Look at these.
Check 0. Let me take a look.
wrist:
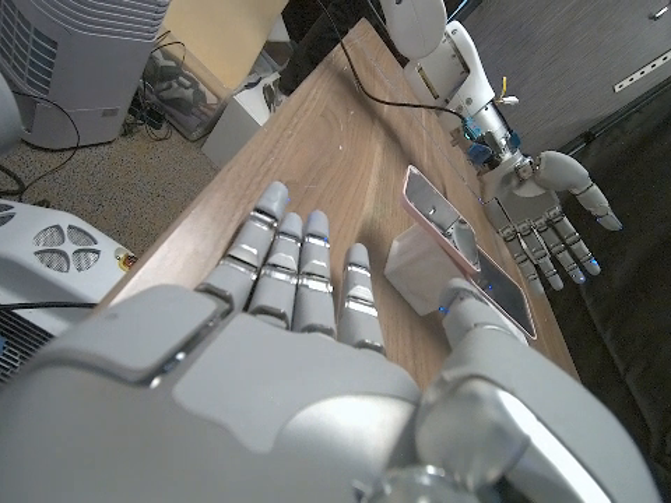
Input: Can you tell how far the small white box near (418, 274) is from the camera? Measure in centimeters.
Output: 24.8cm
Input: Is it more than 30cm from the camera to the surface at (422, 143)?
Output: Yes
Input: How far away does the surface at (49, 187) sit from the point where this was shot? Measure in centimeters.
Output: 89.1cm
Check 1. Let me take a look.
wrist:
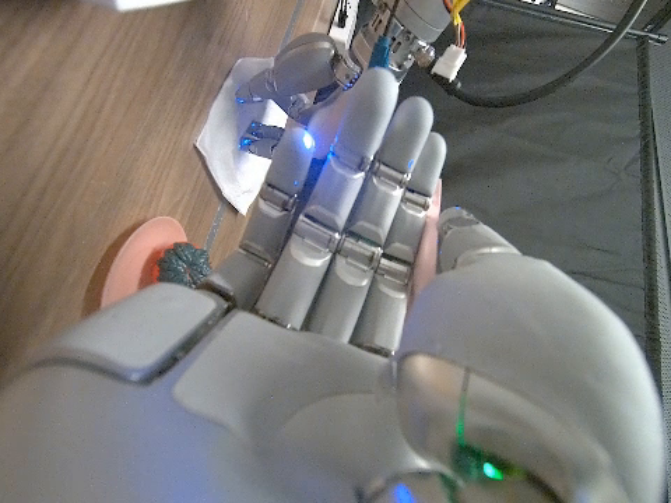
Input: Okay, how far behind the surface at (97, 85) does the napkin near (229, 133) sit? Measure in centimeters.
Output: 16.1cm
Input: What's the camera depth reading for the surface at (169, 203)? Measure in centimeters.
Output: 26.3cm
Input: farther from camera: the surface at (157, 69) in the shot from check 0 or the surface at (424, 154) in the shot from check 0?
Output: The surface at (157, 69) in the shot from check 0
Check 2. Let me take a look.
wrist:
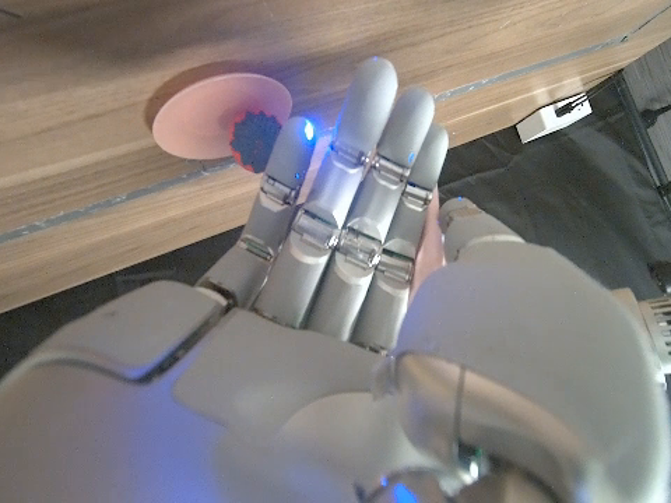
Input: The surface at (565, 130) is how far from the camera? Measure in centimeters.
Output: 70.6cm
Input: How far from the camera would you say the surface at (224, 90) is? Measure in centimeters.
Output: 21.0cm
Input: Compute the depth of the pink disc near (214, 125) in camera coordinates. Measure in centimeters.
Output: 24.0cm
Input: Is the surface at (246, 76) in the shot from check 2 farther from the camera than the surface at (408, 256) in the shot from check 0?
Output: No
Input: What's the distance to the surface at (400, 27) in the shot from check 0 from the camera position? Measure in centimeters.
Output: 36.5cm
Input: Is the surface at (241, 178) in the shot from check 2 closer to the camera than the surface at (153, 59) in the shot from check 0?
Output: Yes
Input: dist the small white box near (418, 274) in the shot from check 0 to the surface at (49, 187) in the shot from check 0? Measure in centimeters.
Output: 108.2cm
